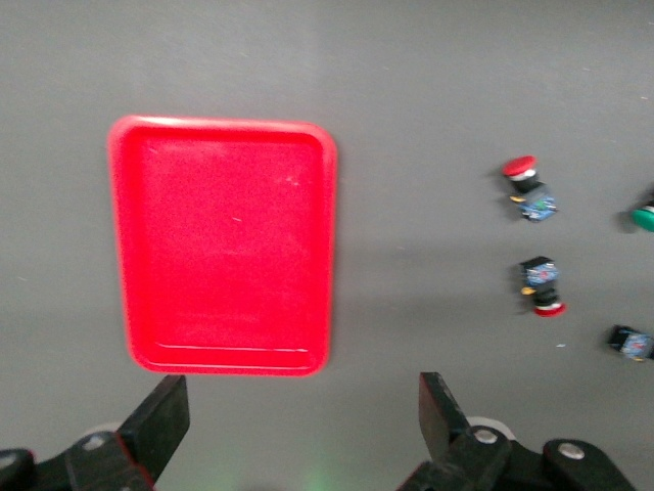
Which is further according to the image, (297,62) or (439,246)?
(439,246)

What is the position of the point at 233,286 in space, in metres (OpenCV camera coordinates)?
(-0.130, 0.050, 0.532)

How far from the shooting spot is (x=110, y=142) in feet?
1.51

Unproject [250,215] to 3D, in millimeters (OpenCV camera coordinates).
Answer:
(-101, -44, 507)

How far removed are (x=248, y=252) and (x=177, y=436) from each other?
1.269 ft

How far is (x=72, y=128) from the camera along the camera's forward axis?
477mm

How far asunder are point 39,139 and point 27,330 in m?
0.26

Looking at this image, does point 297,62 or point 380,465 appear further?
point 380,465

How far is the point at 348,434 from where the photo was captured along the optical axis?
59.7 cm

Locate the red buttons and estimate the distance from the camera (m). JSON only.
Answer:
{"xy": [526, 188], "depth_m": 0.485}

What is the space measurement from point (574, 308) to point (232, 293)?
1.561 ft

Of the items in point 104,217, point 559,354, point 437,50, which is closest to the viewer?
point 437,50

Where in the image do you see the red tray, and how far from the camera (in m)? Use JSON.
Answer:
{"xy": [225, 247], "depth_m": 0.517}

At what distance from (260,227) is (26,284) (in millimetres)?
328

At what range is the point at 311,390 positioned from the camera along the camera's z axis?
1.891 ft

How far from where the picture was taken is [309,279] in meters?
0.53

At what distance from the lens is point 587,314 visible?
55.4cm

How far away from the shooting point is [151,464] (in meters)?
0.12

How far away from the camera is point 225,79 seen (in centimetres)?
46.6
